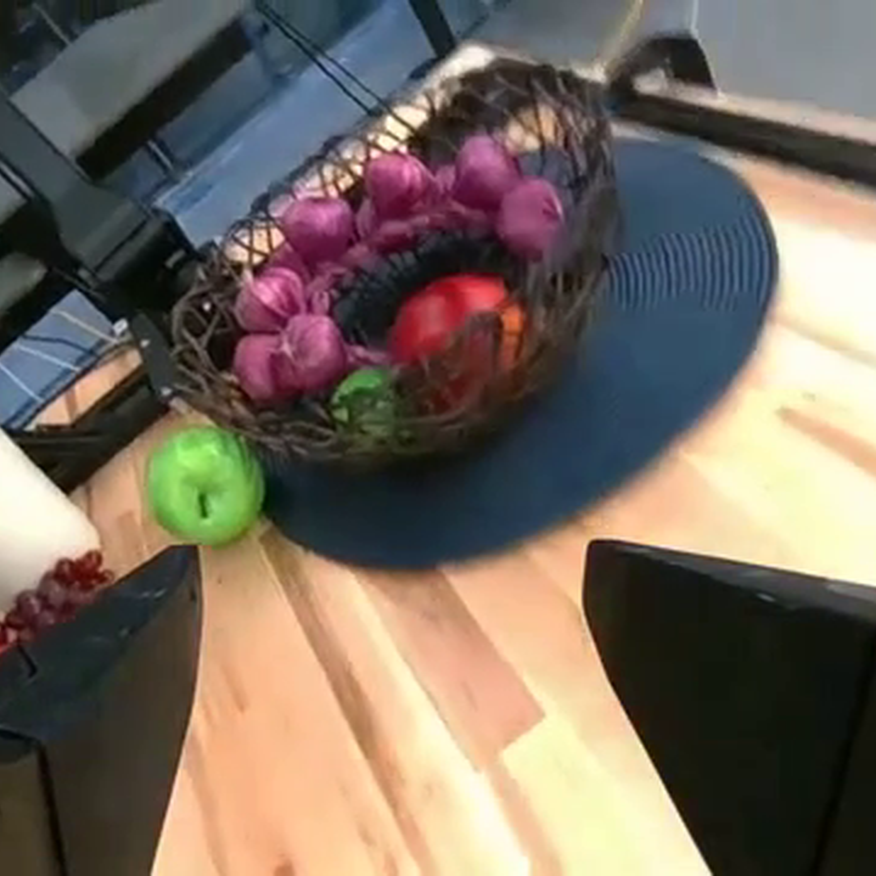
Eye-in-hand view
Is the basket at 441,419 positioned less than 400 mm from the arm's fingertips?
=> yes
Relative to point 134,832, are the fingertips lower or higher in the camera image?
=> higher
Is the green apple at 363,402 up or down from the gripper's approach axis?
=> down
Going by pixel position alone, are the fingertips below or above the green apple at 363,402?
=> below
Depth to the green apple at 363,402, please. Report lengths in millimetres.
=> 410 mm
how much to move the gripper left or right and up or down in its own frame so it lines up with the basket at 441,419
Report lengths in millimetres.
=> 51 mm to the right, 83 mm down
